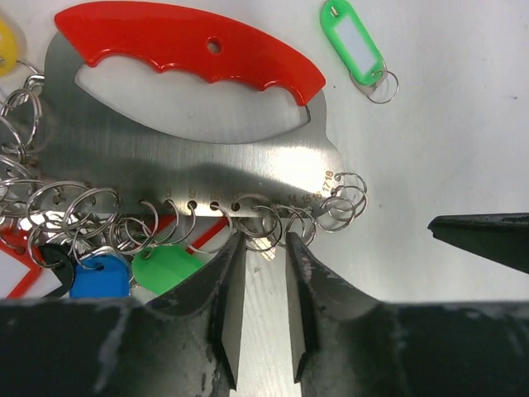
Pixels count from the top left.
Prompt: If the photo were a map with north at the top, would the red grip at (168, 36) be south of the blue tag at (105, 281)?
a: yes
b: no
Response: b: no

Prompt: From the camera's view, to which side is the gripper displaced from the green tag at (160, 268), right or left?
a: right
b: left
Response: a: right

